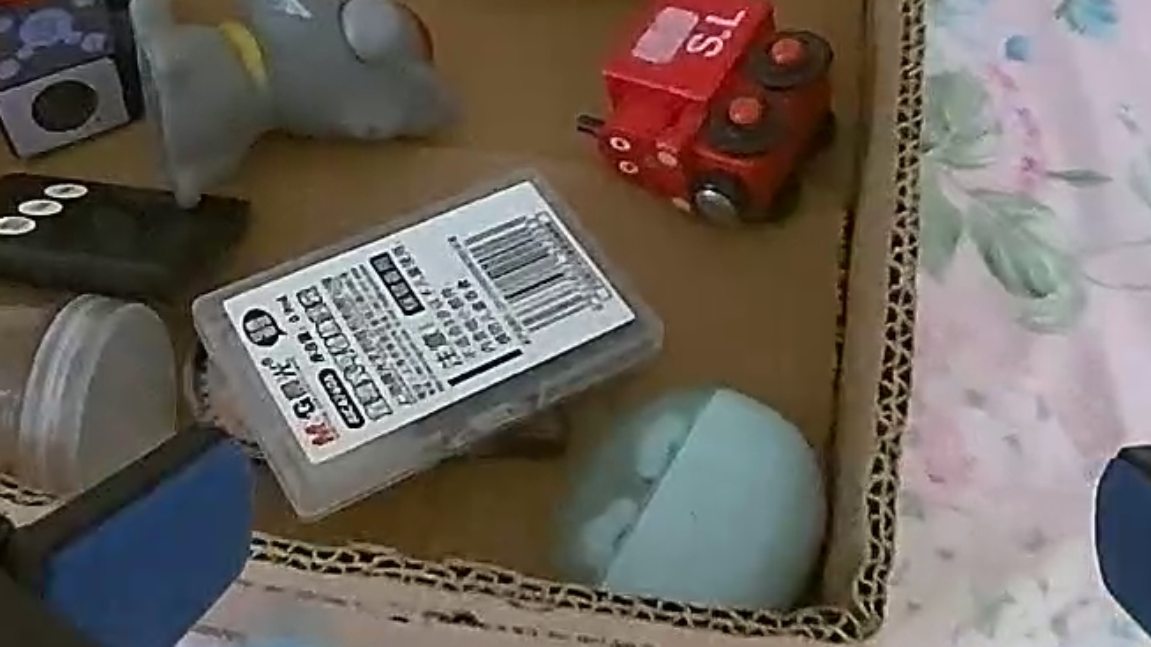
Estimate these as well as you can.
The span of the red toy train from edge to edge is 5.0 cm.
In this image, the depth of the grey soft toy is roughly 29.2 cm.
